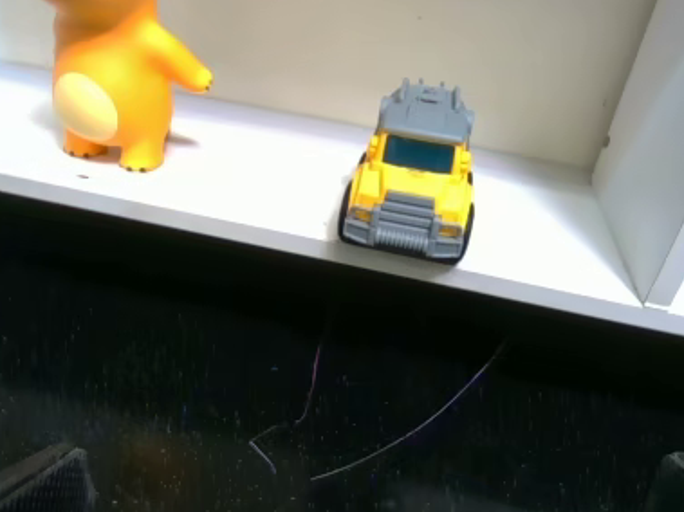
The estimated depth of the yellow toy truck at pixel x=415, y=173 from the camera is 26.7 cm.
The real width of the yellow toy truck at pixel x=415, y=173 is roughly 5.2 cm.
